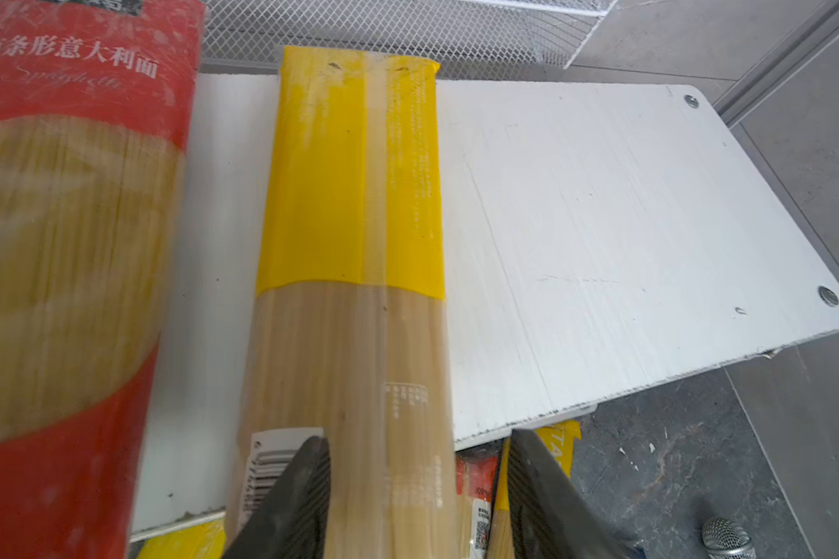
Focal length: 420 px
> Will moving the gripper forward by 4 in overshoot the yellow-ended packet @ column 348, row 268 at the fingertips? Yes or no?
yes
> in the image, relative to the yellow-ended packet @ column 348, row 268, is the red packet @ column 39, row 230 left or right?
left
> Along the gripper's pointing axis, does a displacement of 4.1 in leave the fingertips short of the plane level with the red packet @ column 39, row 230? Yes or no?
no
